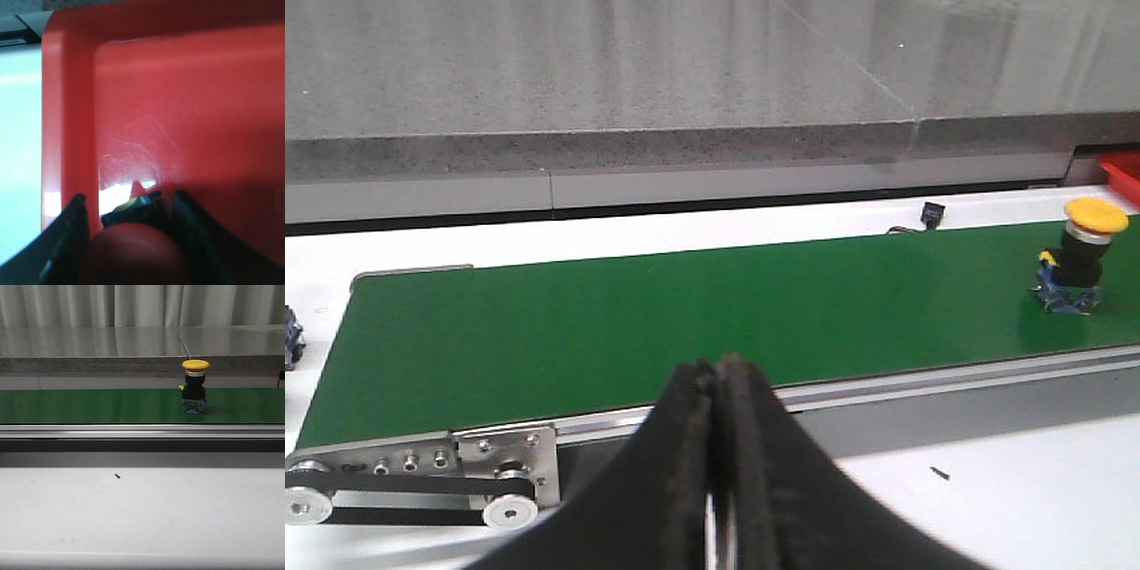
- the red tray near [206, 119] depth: 7.3 inches
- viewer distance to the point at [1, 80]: 8.1 inches
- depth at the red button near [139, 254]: 3.6 inches
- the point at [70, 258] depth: 3.2 inches
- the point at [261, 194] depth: 6.9 inches
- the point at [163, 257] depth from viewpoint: 3.5 inches
